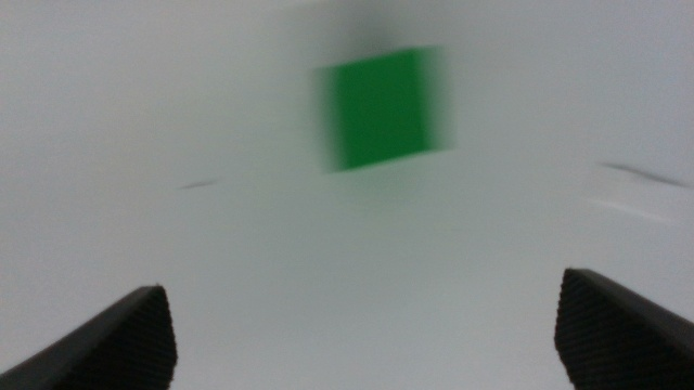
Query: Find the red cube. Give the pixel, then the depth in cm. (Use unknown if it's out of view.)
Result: unknown
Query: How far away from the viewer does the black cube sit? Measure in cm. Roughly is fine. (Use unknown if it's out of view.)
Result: unknown
Query: Find the blurred green cube and give the pixel. (Use unknown if it's out of view.)
Result: (381, 106)
Query: Estimate the true distance between pixel (582, 311) and pixel (223, 95). Measure in cm. Roughly is fine.
Result: 22 centimeters
